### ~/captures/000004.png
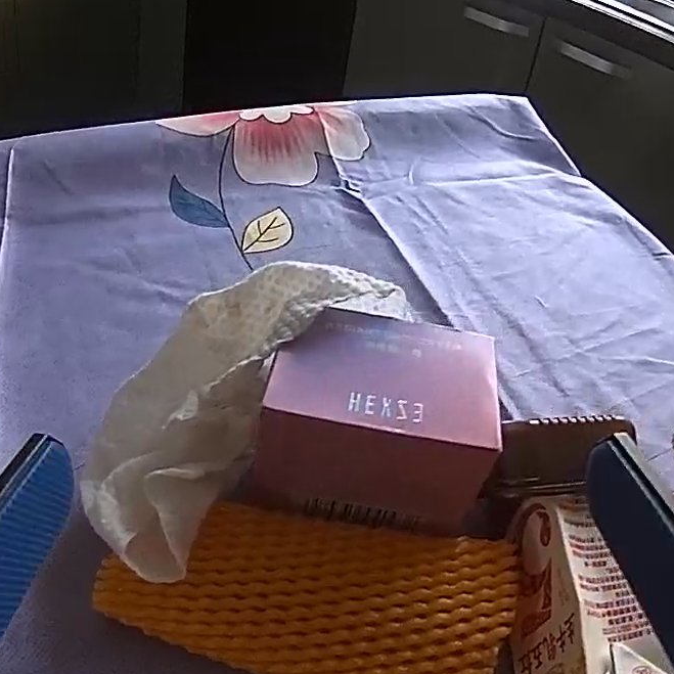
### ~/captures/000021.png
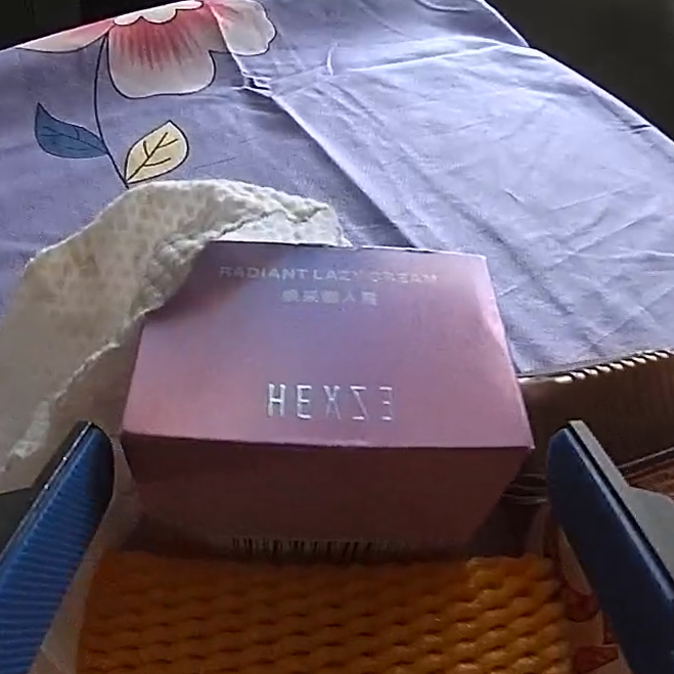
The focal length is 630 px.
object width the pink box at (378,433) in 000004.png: 0.076 metres.
